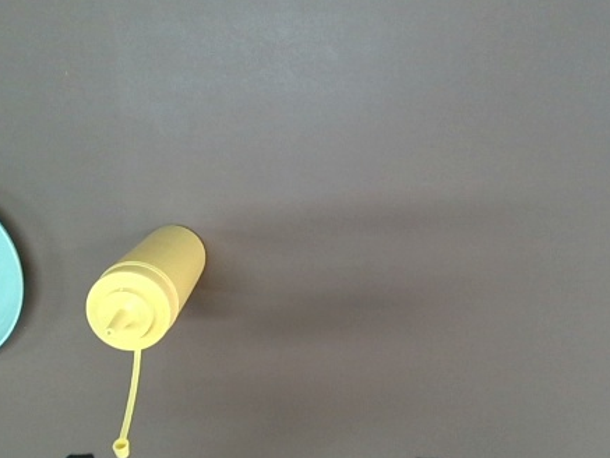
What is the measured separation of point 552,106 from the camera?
52.3 cm

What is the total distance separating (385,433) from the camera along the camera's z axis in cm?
58.8

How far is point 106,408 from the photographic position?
1.888ft

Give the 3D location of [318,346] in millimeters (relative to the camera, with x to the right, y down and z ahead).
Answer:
(15, 126, 565)

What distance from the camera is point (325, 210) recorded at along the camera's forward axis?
53.7cm

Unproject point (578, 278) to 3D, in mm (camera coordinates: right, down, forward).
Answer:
(283, 52, 557)

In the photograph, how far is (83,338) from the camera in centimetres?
55.9

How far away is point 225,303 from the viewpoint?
1.817 feet

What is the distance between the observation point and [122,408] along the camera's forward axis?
0.58 m

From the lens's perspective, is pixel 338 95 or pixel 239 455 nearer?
pixel 338 95

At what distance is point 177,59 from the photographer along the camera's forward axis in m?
0.51

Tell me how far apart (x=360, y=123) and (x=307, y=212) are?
0.10m

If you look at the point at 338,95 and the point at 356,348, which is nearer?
the point at 338,95

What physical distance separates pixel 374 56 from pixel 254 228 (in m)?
0.20

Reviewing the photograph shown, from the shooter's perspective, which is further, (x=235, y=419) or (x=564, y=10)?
(x=235, y=419)

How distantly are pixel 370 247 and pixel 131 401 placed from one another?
10.71 inches

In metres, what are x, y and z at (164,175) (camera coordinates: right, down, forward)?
(-0.137, -0.051, 0.528)

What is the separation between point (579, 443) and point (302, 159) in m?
0.45

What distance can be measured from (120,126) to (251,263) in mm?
181

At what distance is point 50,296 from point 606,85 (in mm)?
584

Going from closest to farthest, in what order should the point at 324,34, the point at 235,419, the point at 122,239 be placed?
the point at 324,34
the point at 122,239
the point at 235,419

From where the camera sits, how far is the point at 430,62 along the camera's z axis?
51.3 cm

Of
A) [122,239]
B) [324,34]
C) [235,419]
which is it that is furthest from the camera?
[235,419]
